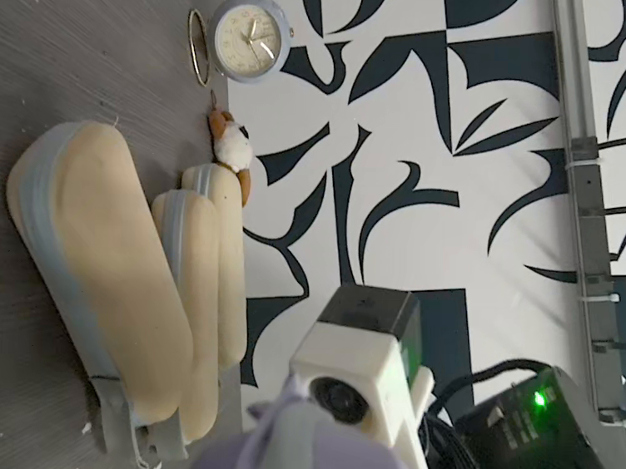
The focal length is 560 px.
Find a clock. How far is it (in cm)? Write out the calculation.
Position in the image: (251, 34)
Opposite edges: (212, 53), (285, 17)
Span in pixels = √((285 - 212)² + (53 - 17)²) = 81 px
True span ≈ 8.5 cm
Depth = focal length · true span / span in pixels = 560 · 8.5 / 81 = 58.8 cm
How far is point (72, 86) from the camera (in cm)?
33.9
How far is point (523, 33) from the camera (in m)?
0.74
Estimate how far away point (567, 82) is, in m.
0.71
